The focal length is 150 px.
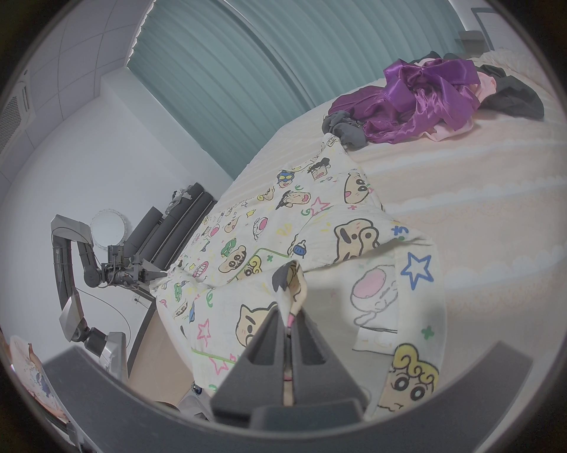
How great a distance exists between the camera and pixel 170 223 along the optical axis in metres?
1.587

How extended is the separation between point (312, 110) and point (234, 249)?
44.97 inches

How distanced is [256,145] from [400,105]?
74.52 inches

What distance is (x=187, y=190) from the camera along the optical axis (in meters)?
1.844

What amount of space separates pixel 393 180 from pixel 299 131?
0.618m

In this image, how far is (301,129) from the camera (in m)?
0.643

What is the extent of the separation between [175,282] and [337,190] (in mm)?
380

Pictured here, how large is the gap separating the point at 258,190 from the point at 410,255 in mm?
366

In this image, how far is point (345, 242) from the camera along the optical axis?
120mm

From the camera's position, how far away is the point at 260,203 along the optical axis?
31.6 centimetres

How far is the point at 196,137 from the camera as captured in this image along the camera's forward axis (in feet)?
5.959

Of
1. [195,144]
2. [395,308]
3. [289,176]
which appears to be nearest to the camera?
[395,308]

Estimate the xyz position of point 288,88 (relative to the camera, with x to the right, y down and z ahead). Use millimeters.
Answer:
(52, -1297, 1122)

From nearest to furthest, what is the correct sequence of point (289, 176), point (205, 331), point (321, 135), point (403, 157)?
point (205, 331)
point (403, 157)
point (289, 176)
point (321, 135)

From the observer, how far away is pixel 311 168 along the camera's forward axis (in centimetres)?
25.6

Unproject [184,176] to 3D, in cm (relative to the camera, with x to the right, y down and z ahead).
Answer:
(-136.1, -70.0, 182.7)

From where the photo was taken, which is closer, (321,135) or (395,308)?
(395,308)

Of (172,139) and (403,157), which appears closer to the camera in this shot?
(403,157)

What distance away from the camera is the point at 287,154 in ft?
1.547

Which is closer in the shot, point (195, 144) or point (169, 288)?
point (169, 288)

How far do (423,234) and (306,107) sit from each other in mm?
1631

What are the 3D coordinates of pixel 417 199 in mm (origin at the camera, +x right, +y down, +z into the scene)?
(133, -27, 120)

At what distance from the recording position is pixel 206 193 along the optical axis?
6.556 ft
